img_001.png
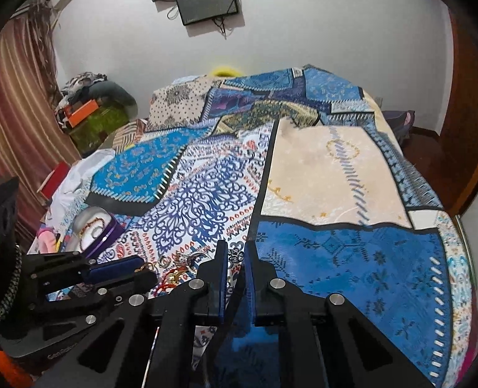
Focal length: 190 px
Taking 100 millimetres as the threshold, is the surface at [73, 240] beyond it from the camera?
yes
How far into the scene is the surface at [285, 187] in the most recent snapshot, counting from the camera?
~199 millimetres
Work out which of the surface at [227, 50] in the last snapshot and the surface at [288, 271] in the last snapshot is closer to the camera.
the surface at [288, 271] in the last snapshot
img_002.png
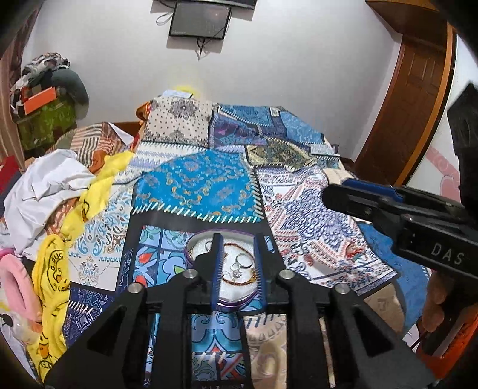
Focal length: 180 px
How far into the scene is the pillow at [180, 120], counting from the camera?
~551 millimetres
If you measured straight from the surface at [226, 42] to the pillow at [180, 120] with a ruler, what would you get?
~1022 millimetres
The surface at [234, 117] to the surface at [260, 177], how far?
~456 millimetres
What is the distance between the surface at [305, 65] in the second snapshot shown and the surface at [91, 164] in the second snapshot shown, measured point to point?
~1700 millimetres
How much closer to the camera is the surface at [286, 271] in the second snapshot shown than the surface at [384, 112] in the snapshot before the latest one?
1007 millimetres
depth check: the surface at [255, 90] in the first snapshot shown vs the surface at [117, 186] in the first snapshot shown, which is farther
the surface at [255, 90] in the first snapshot shown
